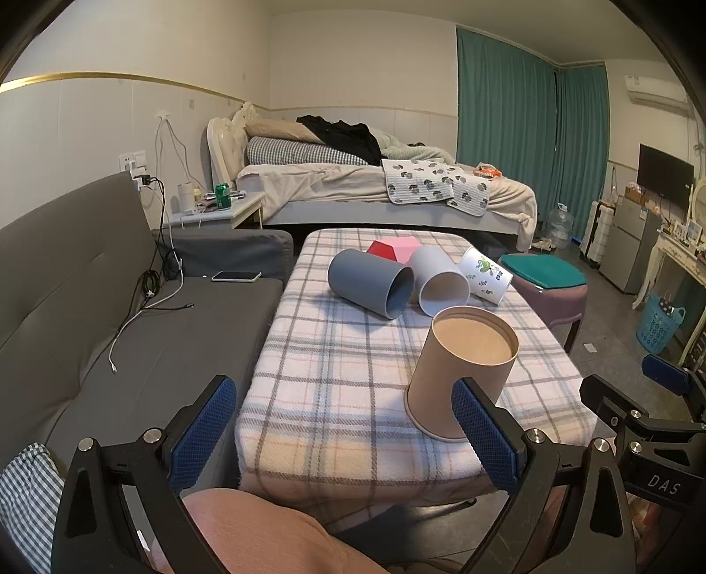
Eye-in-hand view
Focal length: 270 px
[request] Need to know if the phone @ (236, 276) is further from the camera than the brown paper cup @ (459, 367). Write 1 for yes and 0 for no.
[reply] 1
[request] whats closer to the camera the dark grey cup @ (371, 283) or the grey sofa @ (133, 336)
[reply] Should be the dark grey cup.
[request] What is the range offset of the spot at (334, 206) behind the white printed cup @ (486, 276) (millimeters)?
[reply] Looks like 1135 millimetres.
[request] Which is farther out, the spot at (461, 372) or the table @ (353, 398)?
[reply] The table @ (353, 398), it's more distant.
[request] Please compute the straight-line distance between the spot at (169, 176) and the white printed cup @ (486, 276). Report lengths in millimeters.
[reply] About 1349 millimetres.
